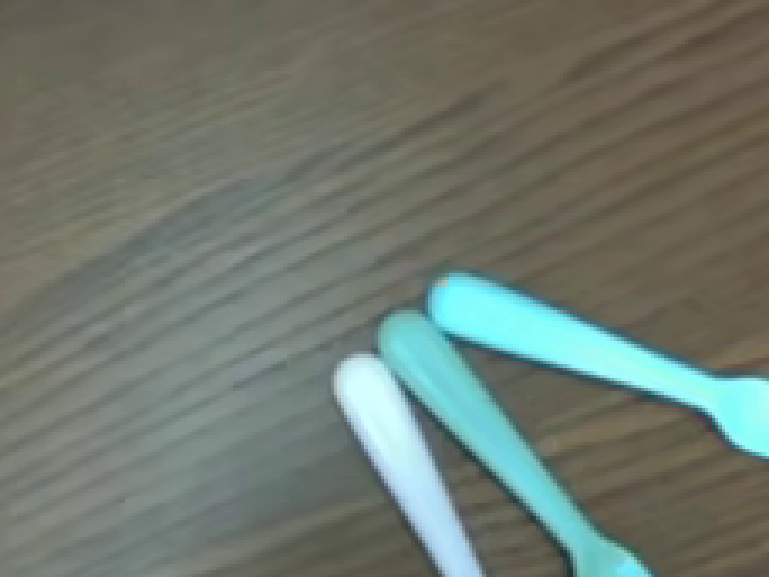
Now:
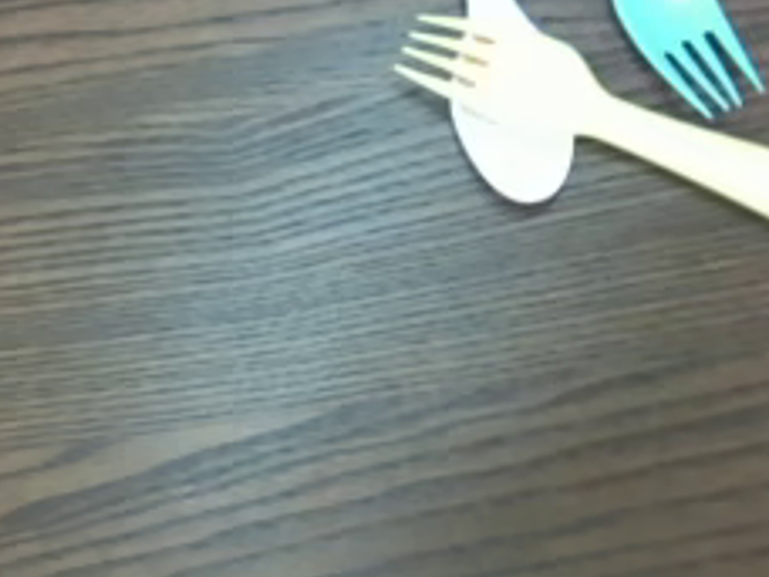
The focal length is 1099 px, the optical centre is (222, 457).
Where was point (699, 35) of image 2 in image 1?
out of view
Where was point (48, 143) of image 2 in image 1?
out of view
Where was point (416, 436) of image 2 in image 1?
out of view
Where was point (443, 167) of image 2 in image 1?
out of view
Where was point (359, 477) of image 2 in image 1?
out of view
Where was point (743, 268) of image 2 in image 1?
out of view
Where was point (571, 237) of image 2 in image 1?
out of view
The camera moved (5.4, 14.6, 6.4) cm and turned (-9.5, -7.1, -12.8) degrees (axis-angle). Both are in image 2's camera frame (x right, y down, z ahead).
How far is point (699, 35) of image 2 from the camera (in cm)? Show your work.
In image 1: out of view, so can't triangulate
Depth by eye ≈ 29.8 cm
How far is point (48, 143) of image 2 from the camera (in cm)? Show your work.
In image 1: out of view, so can't triangulate
Depth by eye ≈ 33.9 cm
